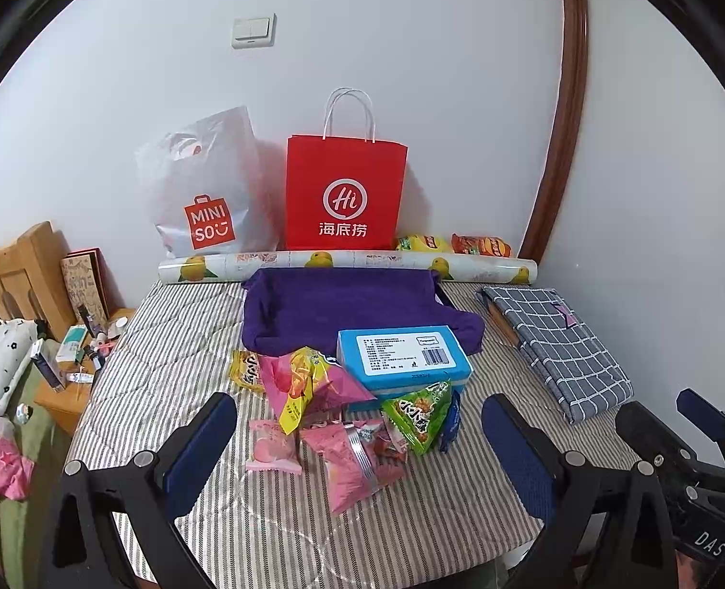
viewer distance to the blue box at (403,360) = 338 mm
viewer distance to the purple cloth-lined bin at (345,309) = 505 mm
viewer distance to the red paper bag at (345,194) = 547 mm
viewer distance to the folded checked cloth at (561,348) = 444 mm
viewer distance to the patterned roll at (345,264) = 565 mm
